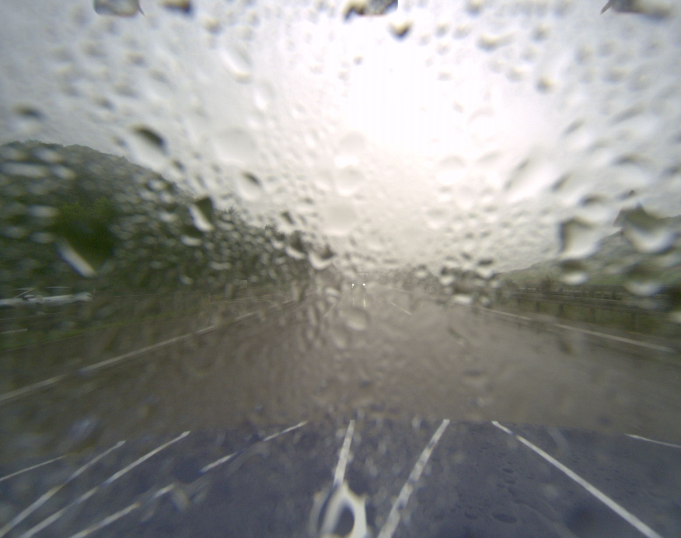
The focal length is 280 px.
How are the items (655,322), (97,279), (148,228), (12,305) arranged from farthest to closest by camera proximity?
(148,228), (97,279), (12,305), (655,322)

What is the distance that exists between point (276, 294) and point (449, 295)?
66.7 feet

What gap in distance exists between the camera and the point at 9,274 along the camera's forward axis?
1734cm

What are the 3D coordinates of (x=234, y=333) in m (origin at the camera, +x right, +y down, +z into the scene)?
(-3.48, 2.16, 9.19)

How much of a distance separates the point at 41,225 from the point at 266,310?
3985 centimetres

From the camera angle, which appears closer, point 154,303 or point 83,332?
point 83,332

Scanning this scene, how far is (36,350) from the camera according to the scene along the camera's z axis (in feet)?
24.9

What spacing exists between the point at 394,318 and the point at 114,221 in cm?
4850

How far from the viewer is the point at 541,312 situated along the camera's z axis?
1080cm

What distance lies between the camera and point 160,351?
7.03 meters

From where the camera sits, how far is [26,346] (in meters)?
7.65

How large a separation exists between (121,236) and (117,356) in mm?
45534

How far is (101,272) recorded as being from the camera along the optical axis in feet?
129

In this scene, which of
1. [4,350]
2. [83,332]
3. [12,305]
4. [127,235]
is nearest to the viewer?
[4,350]

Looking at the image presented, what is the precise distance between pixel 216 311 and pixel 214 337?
8.71 m

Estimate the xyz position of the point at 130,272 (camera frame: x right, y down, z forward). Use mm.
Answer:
(-28992, 575, 39882)

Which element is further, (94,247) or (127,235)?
(127,235)

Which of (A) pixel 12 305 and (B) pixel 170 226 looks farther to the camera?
(B) pixel 170 226

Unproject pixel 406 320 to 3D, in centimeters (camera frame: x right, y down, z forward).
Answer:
(256, 201, 1055)

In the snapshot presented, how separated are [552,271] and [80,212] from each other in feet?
246

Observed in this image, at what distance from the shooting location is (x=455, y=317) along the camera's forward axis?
35.0 ft

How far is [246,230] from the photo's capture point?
62.7 meters

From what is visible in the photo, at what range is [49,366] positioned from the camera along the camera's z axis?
244 inches
